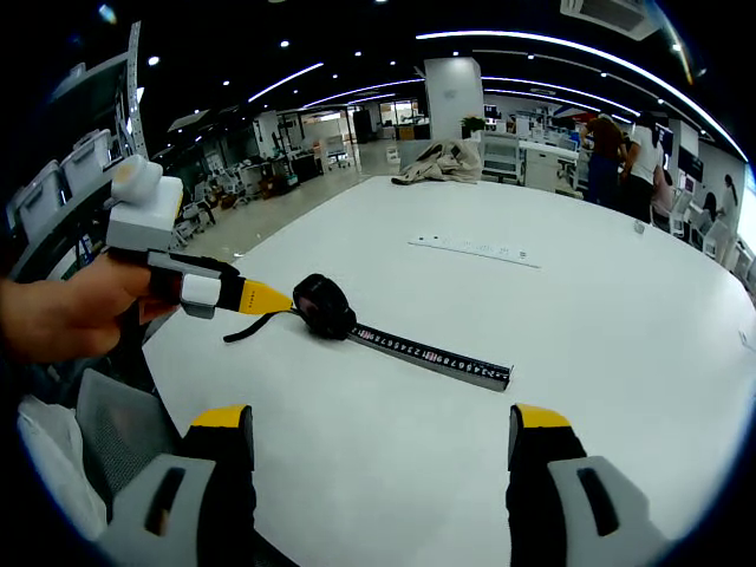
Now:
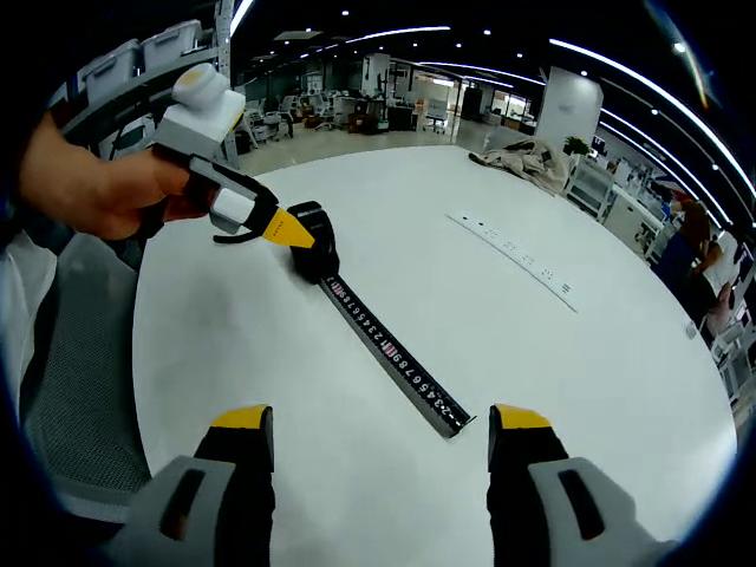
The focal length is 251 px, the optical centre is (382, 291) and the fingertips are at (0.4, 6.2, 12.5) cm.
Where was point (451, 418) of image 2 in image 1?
[498, 376]
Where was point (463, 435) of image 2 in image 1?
[511, 383]
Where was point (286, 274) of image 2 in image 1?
[313, 342]
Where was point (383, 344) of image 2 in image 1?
[424, 355]
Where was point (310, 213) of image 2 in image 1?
[319, 284]
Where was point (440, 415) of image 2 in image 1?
[489, 377]
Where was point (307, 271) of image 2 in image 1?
[332, 331]
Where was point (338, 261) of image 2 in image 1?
[354, 314]
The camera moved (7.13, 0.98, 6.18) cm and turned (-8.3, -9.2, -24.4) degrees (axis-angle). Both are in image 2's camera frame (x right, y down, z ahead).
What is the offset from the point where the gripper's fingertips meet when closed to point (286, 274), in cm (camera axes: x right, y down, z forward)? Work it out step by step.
In image 1: (313, 342)
Lens distortion: small
Corrected for the turn = (313, 342) rotated by (8.3, 9.2, 24.4) degrees = (348, 282)
Shift in x = 348 - 286 = 62 px
Pixels from centre = 348 - 382 = -34 px
Depth = (focal length × move right - pixels from centre × move ahead) / shift = (251 × 7.13 - (-34) × 6.18) / 62 = (1789.63 - (-210.12)) / 62 = 1999.75 / 62 = 32.3 cm
Right of the camera ≈ -13.1 cm
Down from the camera ≈ -2.3 cm
Offset = (right, down, depth) - fingertips = (-13.1, -2.3, 32.3) - (0.4, 6.2, 12.5) = (-13.5, -8.5, 19.8) cm
Would the fingertips close on that exact spot? no
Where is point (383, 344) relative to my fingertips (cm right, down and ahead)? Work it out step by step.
In image 1: (424, 355)
Lens distortion: small
Corrected for the turn = (424, 355) rotated by (8.3, 9.2, 24.4) degrees = (441, 340)
Shift in x = 441 - 383 = 58 px
Pixels from centre = 441 - 382 = 59 px
Depth = (focal length × move right - pixels from centre × move ahead) / shift = (251 × 7.13 - 59 × 6.18) / 58 = (1789.63 - 364.62) / 58 = 1425.01 / 58 = 24.6 cm
Right of the camera = (x - centre x) × depth / focal length = (383 - 382) × 24.6 / 251 = 0.1 cm
Down from the camera = (y - centre y) × depth / focal length = (344 - 291) × 24.6 / 251 = 5.2 cm
Offset = (right, down, depth) - fingertips = (0.1, 5.2, 24.6) - (0.4, 6.2, 12.5) = (-0.3, -1.0, 12.1) cm
Would the fingertips close on that exact spot? no
